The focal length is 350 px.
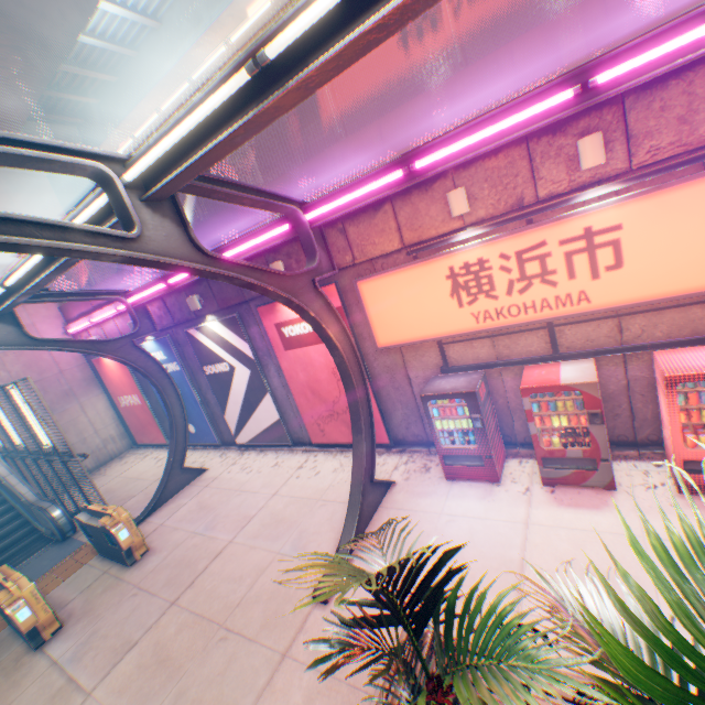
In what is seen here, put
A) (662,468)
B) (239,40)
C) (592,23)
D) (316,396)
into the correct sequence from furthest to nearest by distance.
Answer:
(239,40) > (316,396) > (662,468) > (592,23)

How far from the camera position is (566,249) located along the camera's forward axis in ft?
18.4

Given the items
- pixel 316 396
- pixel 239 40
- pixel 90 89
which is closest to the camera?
pixel 316 396

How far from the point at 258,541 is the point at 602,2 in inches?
419

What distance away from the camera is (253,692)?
15.7 feet

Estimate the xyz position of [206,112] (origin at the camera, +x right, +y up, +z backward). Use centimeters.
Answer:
(-130, 214, -314)

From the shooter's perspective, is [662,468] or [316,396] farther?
[316,396]

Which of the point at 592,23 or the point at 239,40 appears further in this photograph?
the point at 239,40

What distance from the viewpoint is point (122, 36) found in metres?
13.2

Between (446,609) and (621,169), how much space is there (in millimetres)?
6121

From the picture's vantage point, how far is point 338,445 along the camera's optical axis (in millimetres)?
10234

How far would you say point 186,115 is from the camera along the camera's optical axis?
344 cm

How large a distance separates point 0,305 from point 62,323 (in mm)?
8980

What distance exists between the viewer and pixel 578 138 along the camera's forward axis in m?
5.20

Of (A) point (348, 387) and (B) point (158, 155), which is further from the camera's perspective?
(A) point (348, 387)

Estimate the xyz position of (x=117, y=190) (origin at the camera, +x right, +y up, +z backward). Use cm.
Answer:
(-265, 183, -397)

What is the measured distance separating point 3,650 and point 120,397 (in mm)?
9902

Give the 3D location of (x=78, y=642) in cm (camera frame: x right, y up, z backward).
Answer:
(-516, -547, -665)

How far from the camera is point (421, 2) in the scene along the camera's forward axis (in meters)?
2.35

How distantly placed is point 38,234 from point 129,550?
788cm

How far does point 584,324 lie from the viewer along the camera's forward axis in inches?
241

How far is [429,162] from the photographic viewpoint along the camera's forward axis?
5.34 meters

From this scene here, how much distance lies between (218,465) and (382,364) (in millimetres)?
7273
